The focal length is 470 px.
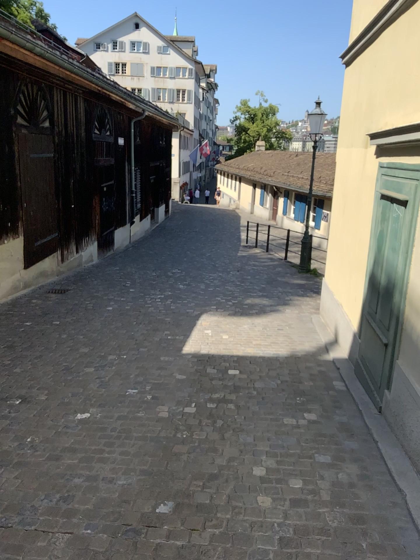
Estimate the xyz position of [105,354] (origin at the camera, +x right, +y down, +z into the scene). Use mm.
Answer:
(-1121, 805, 4957)

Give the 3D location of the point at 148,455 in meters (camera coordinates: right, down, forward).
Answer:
(-0.39, 1.11, 2.95)

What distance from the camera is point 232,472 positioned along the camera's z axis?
2762mm

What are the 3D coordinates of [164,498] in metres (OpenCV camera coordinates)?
(-0.25, 1.18, 2.50)

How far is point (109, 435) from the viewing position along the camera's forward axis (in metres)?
3.21

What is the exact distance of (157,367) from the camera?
4.63 m

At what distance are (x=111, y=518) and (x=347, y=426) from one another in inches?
71.3

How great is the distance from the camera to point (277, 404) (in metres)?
3.78

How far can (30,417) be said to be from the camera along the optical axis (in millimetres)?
3500

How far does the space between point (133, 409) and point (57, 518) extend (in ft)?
4.40

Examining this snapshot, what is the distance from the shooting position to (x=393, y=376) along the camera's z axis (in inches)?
128

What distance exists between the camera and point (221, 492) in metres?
2.57

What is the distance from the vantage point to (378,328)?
3729 mm

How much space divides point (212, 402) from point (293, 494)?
135 cm

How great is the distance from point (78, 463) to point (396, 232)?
271cm

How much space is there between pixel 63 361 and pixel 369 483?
318 centimetres

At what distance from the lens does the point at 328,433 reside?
10.7 ft
